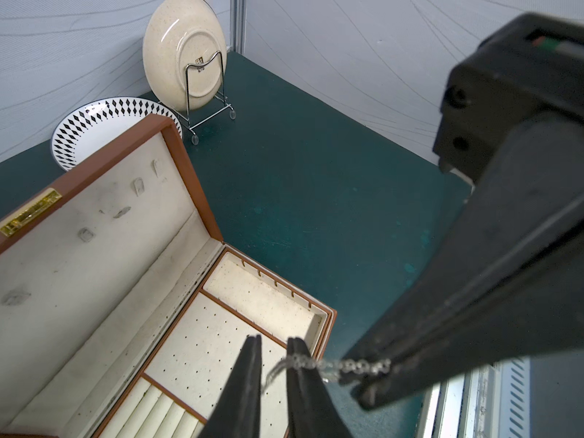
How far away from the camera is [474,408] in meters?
0.351

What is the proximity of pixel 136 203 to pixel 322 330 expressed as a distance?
0.237 meters

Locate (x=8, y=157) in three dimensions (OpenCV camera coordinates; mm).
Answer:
(-494, -100, 390)

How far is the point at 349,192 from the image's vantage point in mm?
506

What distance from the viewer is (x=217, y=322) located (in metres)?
0.276

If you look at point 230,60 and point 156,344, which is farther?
point 230,60

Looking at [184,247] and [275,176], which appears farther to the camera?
[275,176]

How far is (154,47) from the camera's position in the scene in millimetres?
356

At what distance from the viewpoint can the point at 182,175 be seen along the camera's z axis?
23.9cm

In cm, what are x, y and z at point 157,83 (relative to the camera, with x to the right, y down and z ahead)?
(-22.5, -21.3, 38.9)

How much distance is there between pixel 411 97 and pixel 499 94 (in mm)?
595

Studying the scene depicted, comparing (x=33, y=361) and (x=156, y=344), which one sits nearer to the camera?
(x=33, y=361)

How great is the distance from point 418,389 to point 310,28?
0.713 m

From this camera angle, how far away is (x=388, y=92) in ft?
1.963

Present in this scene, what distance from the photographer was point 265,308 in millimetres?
308

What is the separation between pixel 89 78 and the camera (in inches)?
17.49

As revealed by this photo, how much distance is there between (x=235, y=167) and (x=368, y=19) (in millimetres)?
415
